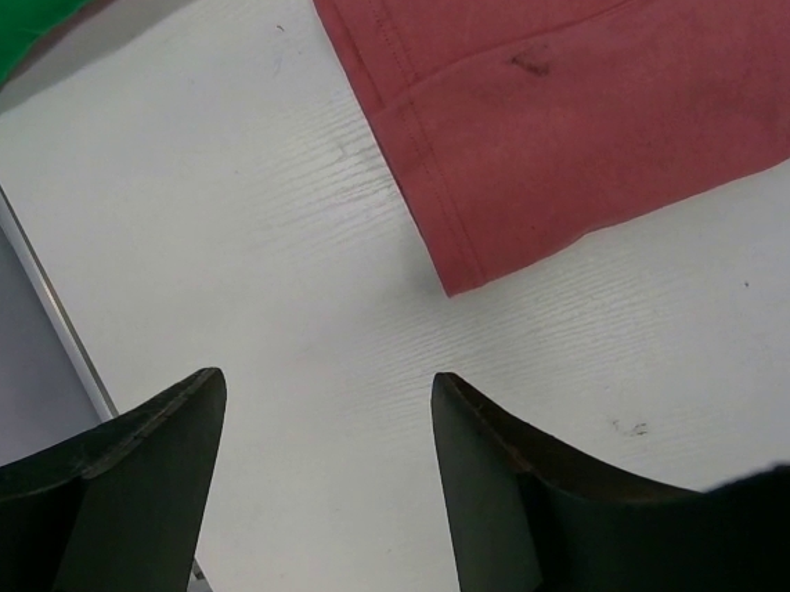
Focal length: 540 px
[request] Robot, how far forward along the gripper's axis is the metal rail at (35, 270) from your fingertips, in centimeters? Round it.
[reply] Roughly 16 cm.
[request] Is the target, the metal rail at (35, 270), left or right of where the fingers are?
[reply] Left, no doubt.
